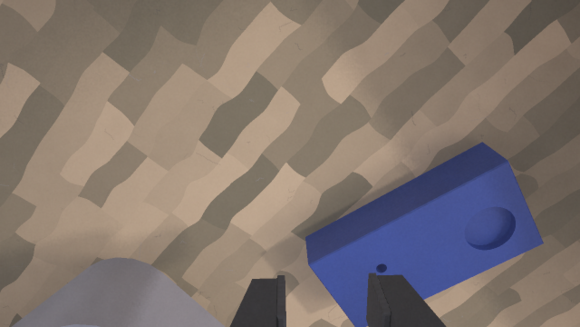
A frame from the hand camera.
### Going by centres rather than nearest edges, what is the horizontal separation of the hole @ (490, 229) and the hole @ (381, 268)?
47 millimetres

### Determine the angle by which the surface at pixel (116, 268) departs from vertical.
0°

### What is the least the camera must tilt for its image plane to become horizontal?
23°

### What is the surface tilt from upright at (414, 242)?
90°

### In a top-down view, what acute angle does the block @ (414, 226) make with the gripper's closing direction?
31°

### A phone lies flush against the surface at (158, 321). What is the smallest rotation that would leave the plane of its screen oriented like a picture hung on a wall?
0°

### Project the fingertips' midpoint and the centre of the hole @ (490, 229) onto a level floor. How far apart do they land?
73 millimetres

